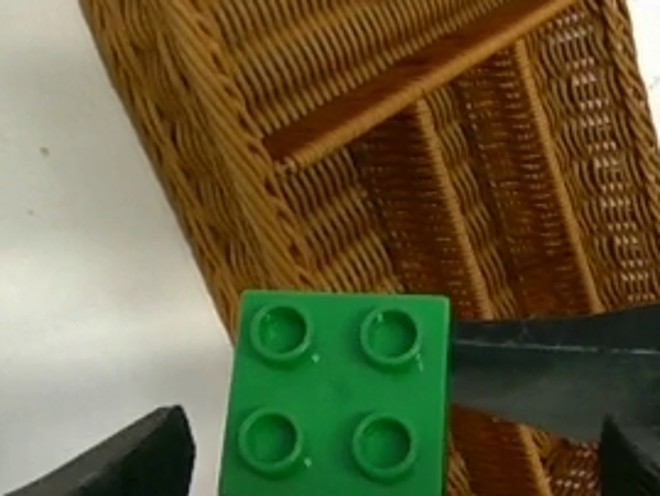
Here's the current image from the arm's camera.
Q: Of point column 531, row 470 and the tray at column 175, row 84, which one is farther from the camera?
A: Point column 531, row 470.
Q: Of point column 23, row 480 and point column 597, row 6, which one is farther from the camera?
A: Point column 597, row 6.
Q: Of point column 658, row 359 and point column 50, row 337, which one is farther from the camera?
A: Point column 50, row 337.
